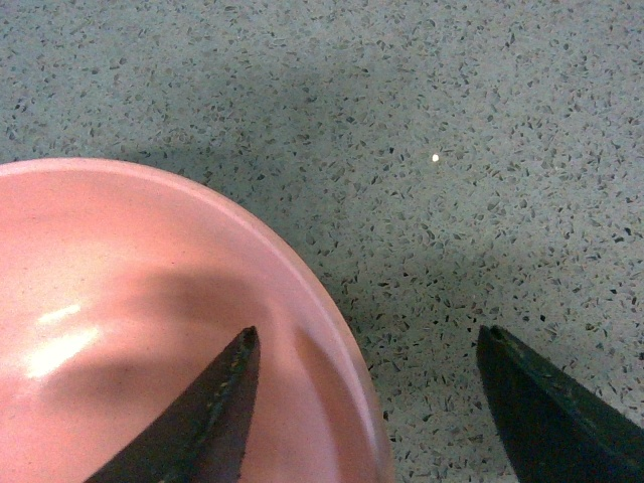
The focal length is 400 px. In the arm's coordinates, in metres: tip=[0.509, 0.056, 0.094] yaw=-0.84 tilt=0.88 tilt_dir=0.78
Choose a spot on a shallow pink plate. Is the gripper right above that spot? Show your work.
Shallow pink plate: at (135, 271)
Going straight down, the gripper lands at: (353, 336)
Offset right in the image ~ -0.066 m
Offset up in the image ~ 0.020 m
Image right, in the arm's axes = (cos(yaw), sin(yaw)) = (cos(-0.84), sin(-0.84)) = (0.667, -0.745)
Image up, in the arm's axes = (-sin(yaw), cos(yaw)) = (0.745, 0.667)
Move = offset right * image right + offset up * image up = -0.066 * (0.667, -0.745) + 0.020 * (0.745, 0.667) = (-0.029, 0.063) m
Goal = tip + move = (0.509, 0.056) + (-0.029, 0.063) = (0.480, 0.119) m
Length of the move = sqrt((-0.029)**2 + 0.063**2) = 0.069 m
Lined up (within 0.02 m)? 0.069 >= 0.02, so no
